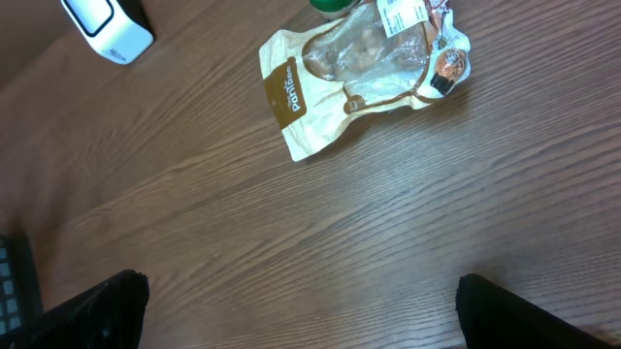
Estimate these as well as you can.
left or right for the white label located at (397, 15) right
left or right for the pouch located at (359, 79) right
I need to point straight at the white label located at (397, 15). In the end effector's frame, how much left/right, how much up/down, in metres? right by 0.085 metres, up by 0.085 metres
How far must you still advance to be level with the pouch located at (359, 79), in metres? about 0.261 metres
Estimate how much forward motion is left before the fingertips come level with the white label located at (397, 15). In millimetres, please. about 268 millimetres
